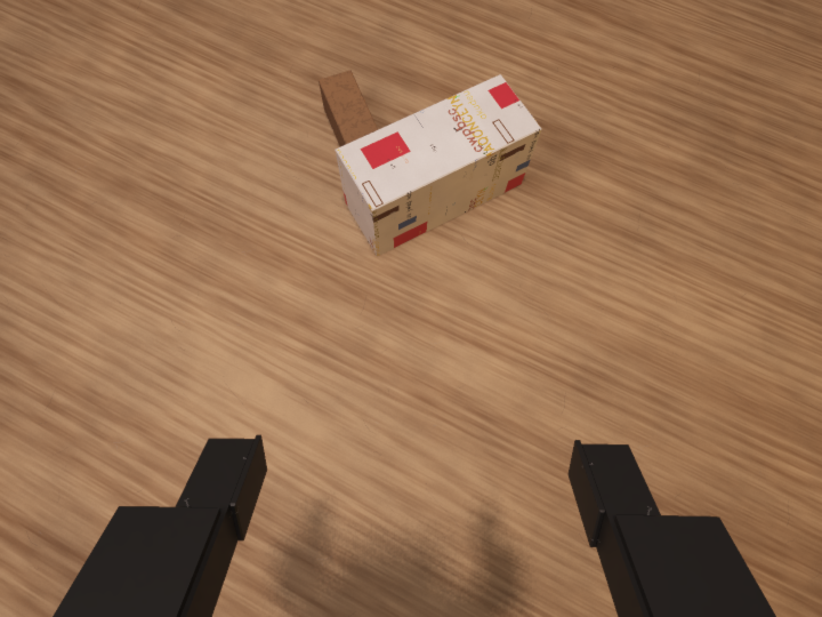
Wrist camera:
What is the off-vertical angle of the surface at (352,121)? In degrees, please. 90
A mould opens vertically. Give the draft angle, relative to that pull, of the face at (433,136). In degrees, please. 90
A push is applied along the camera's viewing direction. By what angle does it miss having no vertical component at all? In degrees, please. 71
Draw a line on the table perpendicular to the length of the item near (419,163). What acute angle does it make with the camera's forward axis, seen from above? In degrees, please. 29
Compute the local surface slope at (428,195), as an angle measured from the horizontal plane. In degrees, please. 90
